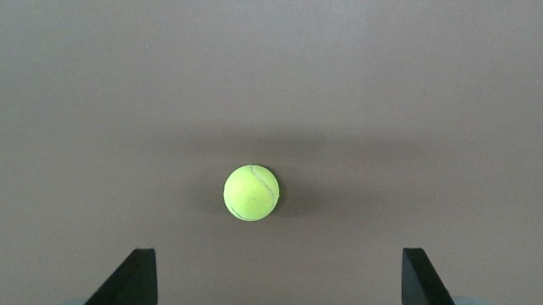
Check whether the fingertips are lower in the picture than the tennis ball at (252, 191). Yes
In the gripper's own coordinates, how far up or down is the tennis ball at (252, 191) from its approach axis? Down by 0.078 metres
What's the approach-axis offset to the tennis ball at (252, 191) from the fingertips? 0.335 metres
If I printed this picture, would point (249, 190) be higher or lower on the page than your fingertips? Higher
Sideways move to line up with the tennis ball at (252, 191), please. Left by 0.056 metres
